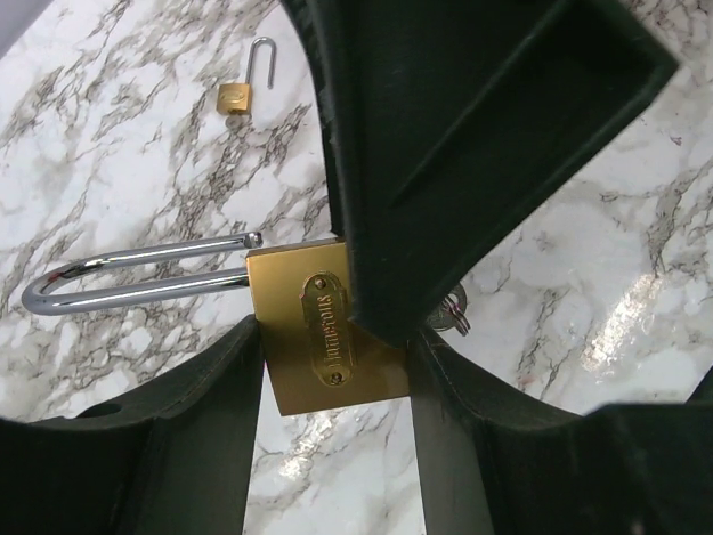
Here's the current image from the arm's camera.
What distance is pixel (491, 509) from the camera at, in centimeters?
roughly 6.2 centimeters

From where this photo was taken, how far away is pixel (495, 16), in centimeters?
roughly 7.7 centimeters

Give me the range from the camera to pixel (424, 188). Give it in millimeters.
roughly 95 millimeters

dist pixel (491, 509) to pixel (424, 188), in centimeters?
roughly 6.1 centimeters

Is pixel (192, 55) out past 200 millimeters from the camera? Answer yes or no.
yes

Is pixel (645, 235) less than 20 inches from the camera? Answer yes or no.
yes

